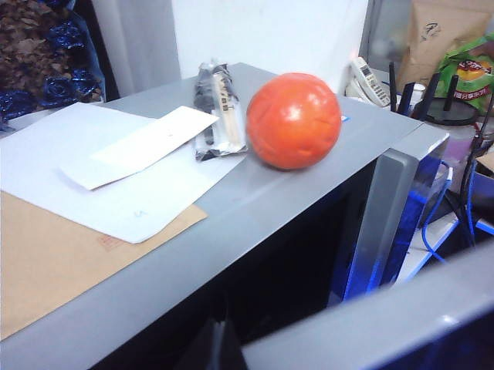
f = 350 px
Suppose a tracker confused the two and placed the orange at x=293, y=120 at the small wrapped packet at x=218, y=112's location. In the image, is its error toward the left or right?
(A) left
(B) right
A
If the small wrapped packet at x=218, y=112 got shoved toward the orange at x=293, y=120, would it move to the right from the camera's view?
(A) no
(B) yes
B
